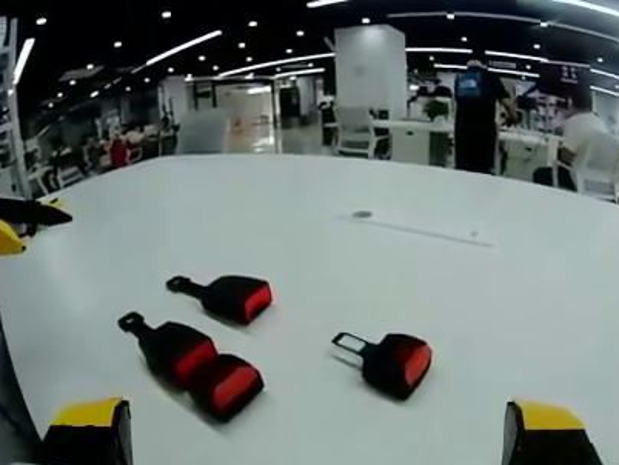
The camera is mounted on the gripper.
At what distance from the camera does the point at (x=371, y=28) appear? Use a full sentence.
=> From the lens, the point at (x=371, y=28) is about 4.331 m away.
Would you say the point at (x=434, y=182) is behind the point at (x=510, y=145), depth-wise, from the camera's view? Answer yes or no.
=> No.
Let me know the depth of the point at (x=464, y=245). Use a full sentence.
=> From the viewpoint of this photo, the point at (x=464, y=245) is 0.507 m away.
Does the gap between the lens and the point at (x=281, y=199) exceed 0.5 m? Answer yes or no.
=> Yes.
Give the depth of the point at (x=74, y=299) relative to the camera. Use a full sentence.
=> Measured from the camera, the point at (x=74, y=299) is 0.407 m away.
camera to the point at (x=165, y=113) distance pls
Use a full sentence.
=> The camera is separated from the point at (x=165, y=113) by 5.905 m.
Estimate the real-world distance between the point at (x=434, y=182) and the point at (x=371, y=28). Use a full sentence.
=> The point at (x=434, y=182) and the point at (x=371, y=28) are 4.639 m apart.
